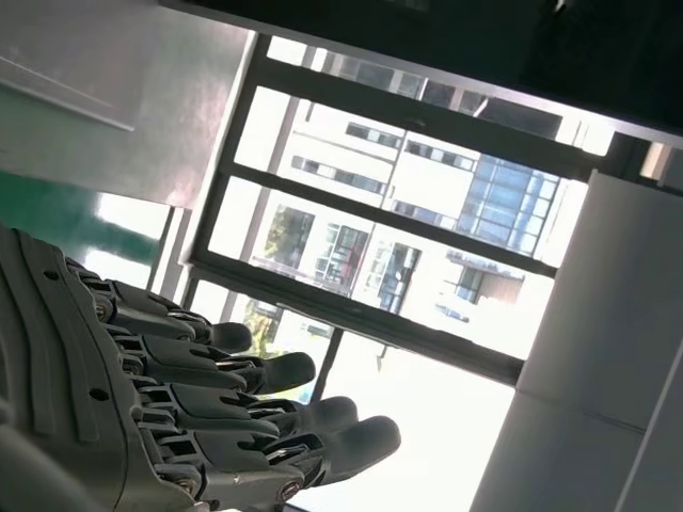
Which lies at the greater depth: the surface at [387, 388] or the surface at [89, 28]? -> The surface at [387, 388].
quick q: the surface at [66, 175] farther from cam than the surface at [242, 159]? -> No.
From this vantage point, how far off is the surface at [479, 130]? -> 2.21 meters.
What's the camera's distance to the surface at [553, 200]? -> 2.17 meters.
Give the 3D distance separating the surface at [66, 175] and the surface at [553, 200]. -> 2.10 meters.
